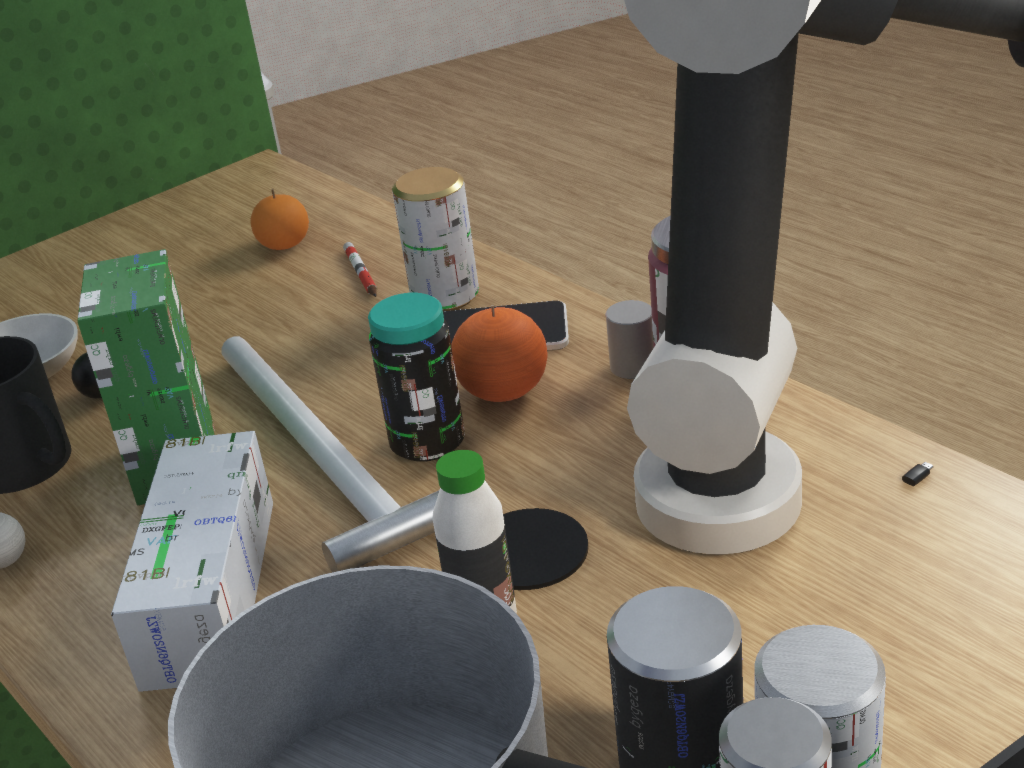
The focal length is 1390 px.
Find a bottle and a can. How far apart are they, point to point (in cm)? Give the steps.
Bottle: pixel (471, 526), depth ≈ 88.3 cm
Can: pixel (673, 677), depth ≈ 73.6 cm
Offset across the image ≈ 12.9 cm
Depth offset = 88.3 − 73.6 = 14.7 cm
Total distance = √(offset across the image² + depth offset²) = √(12.9² + 14.7²) = 19.6 cm
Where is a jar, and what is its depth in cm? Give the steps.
Position in the image: (416, 376)
Edge pixels: (402, 293), (428, 460)
Size in pixels = √((428 − 402)² + (460 − 293)²) = 169 px
Physical size ≈ 13.4 cm
Depth = focal length × physical size ÷ size in pixels = 1390 × 13.4 ÷ 169 = 110.2 cm
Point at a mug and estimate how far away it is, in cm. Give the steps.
Position in the image: (28, 419)
Edge pixels: (35, 484), (36, 347)
Size in pixels = √((36 − 35)² + (484 − 347)²) = 137 px
Physical size ≈ 11.3 cm
Depth = focal length × physical size ÷ size in pixels = 1390 × 11.3 ÷ 137 = 114.6 cm
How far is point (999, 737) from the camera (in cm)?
81.4
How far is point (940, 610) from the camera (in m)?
0.907
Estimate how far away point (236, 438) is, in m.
1.038
